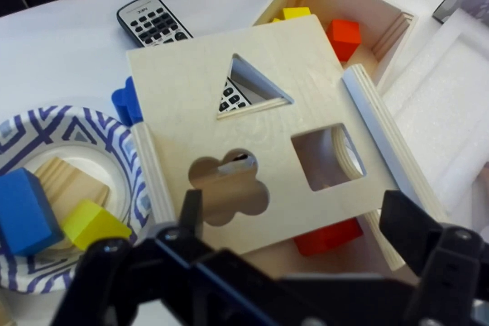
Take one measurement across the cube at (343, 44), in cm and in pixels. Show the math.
Physical span ≈ 3.9 cm
Opposite edges: (343, 20), (343, 61)
Span in the image = 61 - 20 = 41 px
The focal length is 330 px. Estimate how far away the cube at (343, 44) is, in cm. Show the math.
Distance from the camera = focal length × physical span / span in the image = 330 × 3.9 / 41 = 31.4 cm
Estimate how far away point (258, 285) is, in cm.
8.5
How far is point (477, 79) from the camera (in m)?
0.365
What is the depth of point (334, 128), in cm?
20.3
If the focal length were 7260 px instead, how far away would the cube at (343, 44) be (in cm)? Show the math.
Distance from the camera = focal length × physical span / span in the image = 7260 × 3.9 / 41 = 690.6 cm
